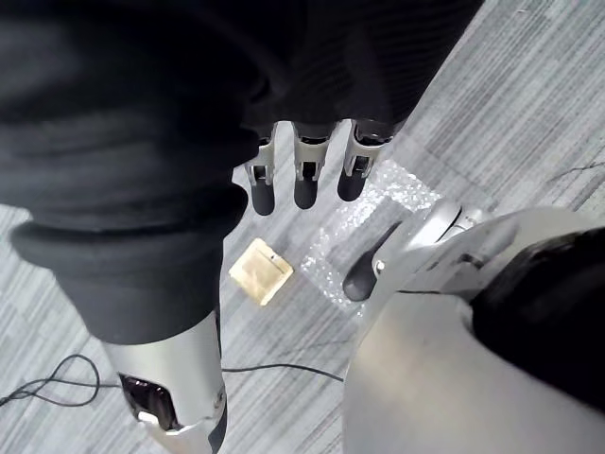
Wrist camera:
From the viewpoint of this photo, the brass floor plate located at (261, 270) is 65.4 centimeters away.
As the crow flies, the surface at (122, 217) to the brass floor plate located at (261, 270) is 61.3 centimeters.
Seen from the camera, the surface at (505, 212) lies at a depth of 55.5 centimeters.
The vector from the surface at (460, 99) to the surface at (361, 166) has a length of 55.0 centimeters.
